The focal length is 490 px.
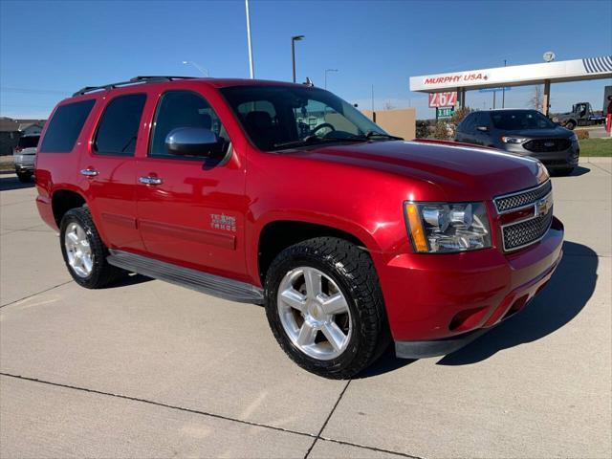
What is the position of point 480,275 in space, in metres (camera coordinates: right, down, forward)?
(0.89, 0.24, 2.52)

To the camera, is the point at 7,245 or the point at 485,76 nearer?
the point at 7,245

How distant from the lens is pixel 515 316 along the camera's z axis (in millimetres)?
3814

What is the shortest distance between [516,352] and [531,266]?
2.62 feet

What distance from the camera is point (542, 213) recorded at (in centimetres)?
312

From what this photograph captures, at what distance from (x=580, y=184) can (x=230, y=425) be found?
32.0 ft

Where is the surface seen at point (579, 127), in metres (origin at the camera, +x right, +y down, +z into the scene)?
(25.11, -9.37, 45.28)

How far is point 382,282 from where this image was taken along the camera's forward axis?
8.73 ft

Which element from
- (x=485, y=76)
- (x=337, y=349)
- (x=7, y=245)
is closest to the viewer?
(x=337, y=349)

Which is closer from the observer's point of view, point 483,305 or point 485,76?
point 483,305

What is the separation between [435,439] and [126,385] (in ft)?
6.22

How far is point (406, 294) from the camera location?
258cm

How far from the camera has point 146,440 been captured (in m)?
2.56

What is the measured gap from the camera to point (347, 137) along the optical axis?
383cm

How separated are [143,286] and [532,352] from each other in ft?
11.9

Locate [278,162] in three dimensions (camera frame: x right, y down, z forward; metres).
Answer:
(-0.17, -0.42, 3.08)

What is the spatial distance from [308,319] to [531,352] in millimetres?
1515

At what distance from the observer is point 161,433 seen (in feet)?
8.59

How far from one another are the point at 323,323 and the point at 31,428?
5.70ft

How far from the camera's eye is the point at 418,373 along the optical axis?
10.3ft

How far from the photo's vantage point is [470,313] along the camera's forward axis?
8.61 ft

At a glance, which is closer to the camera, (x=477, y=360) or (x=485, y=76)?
(x=477, y=360)

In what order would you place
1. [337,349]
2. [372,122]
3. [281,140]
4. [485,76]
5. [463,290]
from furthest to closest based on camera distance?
[485,76] → [372,122] → [281,140] → [337,349] → [463,290]
